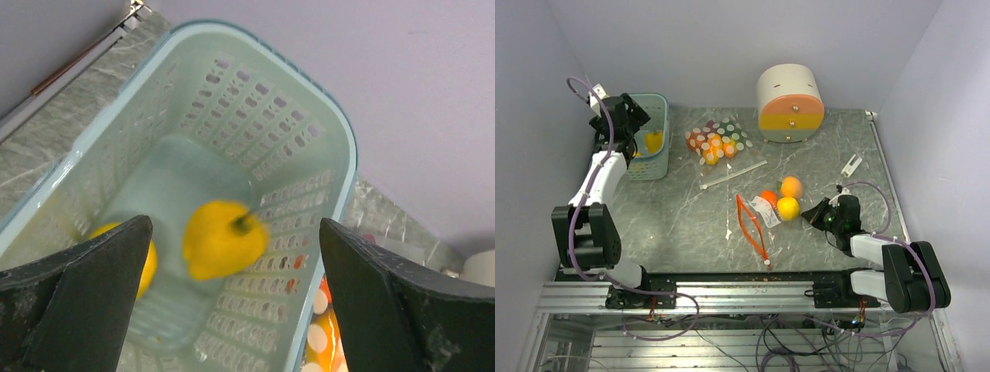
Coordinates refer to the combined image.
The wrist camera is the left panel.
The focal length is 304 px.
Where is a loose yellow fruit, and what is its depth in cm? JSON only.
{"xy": [220, 248], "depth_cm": 28.1}
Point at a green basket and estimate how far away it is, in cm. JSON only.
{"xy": [294, 116], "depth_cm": 30.1}
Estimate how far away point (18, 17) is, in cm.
27.6
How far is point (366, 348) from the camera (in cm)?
8.8
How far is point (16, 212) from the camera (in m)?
0.159
